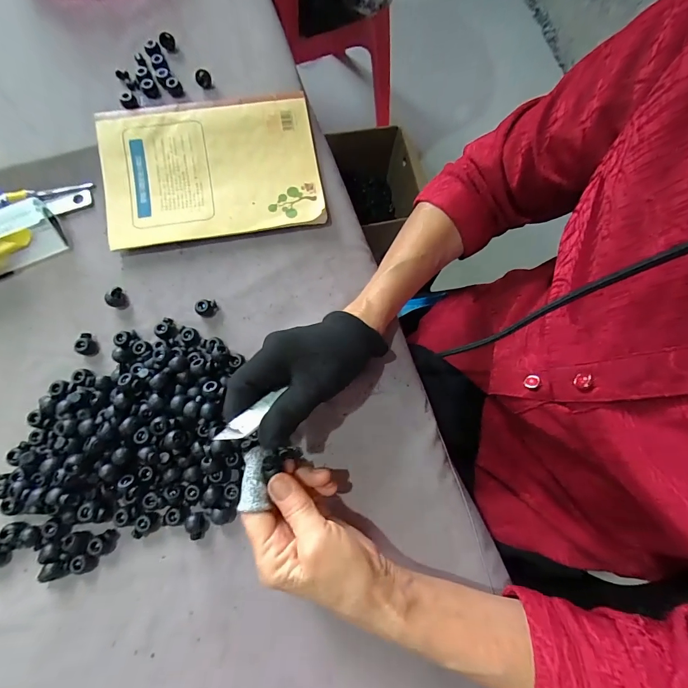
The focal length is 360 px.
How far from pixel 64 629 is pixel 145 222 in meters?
0.342

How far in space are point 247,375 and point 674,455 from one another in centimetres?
26.9

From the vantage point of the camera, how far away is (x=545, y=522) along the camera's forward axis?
361 millimetres

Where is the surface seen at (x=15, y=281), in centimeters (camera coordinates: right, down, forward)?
(-31.1, -5.9, 34.1)

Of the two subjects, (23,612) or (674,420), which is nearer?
(674,420)

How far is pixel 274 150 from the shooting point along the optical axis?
0.371 meters

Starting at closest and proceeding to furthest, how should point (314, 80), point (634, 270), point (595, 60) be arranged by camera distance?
point (634, 270)
point (595, 60)
point (314, 80)

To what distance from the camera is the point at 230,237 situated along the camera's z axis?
35.5 cm

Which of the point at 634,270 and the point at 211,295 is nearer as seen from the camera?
the point at 634,270

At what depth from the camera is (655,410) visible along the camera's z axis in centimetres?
21.9

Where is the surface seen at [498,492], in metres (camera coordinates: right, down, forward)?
(0.162, 0.156, 0.378)

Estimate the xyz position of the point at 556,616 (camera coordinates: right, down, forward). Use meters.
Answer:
(0.148, 0.190, 0.251)

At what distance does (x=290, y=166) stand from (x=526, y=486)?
0.407 metres

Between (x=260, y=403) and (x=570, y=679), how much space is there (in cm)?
26.2

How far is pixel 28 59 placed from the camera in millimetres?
372

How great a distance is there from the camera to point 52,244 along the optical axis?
0.347 m

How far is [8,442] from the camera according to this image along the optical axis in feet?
1.011

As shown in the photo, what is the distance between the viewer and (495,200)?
33.8 centimetres

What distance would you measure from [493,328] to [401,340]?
0.389 ft

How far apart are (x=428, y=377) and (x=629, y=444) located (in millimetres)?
195

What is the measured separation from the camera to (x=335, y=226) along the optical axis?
1.189 feet

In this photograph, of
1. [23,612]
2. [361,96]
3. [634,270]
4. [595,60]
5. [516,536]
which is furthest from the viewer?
[361,96]

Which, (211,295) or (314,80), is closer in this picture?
(211,295)
